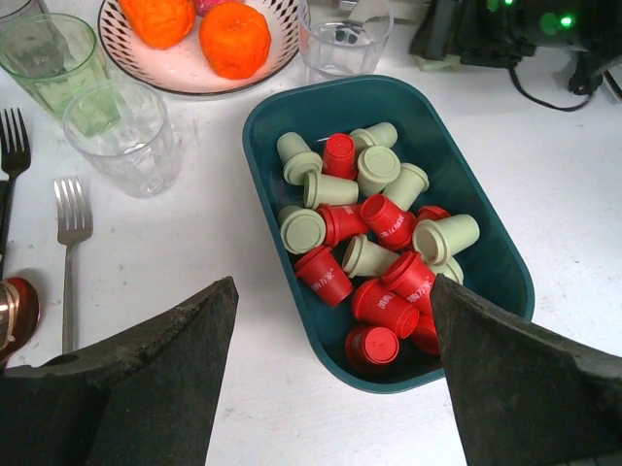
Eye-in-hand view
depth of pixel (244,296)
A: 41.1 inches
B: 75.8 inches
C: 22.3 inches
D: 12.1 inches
D
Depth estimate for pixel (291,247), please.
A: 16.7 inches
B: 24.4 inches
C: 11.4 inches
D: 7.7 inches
C
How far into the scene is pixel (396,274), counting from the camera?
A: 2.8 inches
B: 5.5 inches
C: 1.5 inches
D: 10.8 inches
D
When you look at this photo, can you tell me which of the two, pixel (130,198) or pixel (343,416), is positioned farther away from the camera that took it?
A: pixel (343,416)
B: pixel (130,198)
B
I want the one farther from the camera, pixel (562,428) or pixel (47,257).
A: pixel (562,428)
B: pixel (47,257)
B
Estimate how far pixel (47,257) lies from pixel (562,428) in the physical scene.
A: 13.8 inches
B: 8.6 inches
A
